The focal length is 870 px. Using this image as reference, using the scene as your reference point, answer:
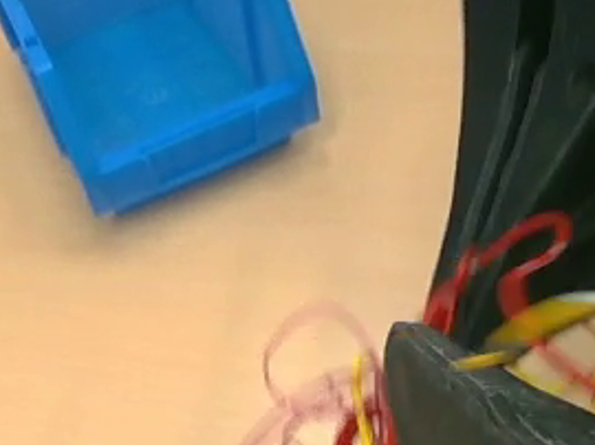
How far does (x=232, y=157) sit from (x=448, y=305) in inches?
12.78

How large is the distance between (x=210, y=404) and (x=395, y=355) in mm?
311

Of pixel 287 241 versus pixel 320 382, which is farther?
pixel 287 241

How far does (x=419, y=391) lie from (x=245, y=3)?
449mm

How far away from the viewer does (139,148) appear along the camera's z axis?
0.50 m

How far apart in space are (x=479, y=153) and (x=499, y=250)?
2.7 cm

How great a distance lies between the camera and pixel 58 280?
51.1 centimetres

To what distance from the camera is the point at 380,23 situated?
64.7 centimetres

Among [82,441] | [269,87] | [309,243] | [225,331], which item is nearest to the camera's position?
[82,441]

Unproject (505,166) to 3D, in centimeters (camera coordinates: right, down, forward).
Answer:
(5.1, -1.4, 22.5)

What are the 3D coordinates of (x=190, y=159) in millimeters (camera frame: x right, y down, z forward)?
(-65, -38, 518)

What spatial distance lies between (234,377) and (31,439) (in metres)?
0.11

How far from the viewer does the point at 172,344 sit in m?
0.47

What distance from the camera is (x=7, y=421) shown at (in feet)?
1.47

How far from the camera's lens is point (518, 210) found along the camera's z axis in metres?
0.22

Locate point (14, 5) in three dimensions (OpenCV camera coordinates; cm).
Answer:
(-17.4, -13.3, 51.4)

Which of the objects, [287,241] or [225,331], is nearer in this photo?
[225,331]

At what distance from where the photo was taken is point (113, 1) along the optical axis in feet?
2.22

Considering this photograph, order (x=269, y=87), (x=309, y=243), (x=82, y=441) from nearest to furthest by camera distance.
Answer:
(x=82, y=441), (x=309, y=243), (x=269, y=87)

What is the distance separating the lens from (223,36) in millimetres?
630

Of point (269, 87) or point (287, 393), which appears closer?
point (287, 393)

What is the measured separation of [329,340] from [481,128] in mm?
251

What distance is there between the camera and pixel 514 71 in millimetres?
224
